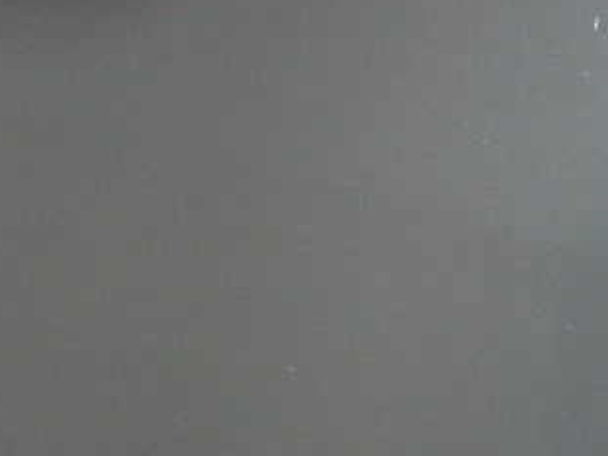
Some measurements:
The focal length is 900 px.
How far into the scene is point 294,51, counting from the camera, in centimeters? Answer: 40.3 centimeters
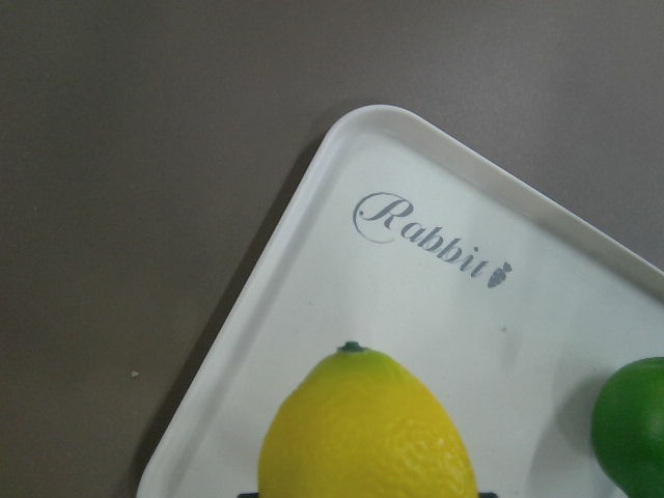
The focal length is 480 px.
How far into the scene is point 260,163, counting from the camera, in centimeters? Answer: 22.4 centimeters
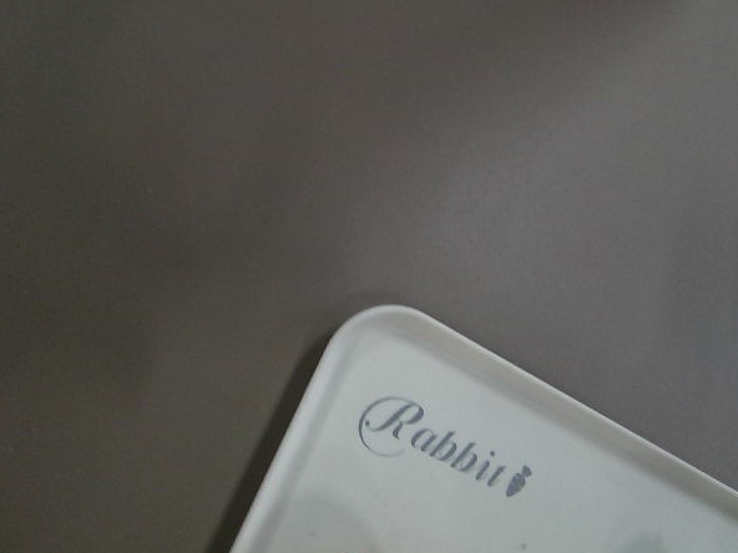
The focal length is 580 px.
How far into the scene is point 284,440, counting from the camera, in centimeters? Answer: 24.2 centimeters
